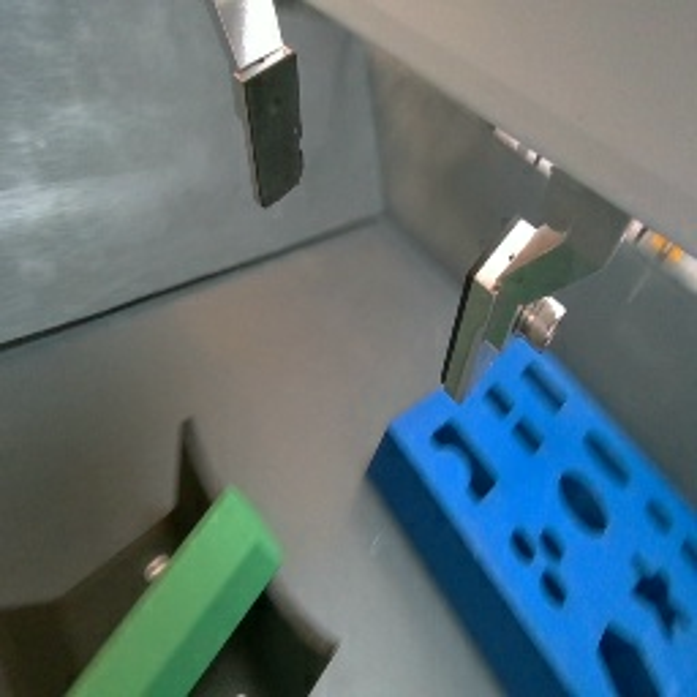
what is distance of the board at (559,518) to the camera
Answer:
322 mm
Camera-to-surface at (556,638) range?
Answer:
263 mm
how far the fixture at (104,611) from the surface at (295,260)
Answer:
325 mm
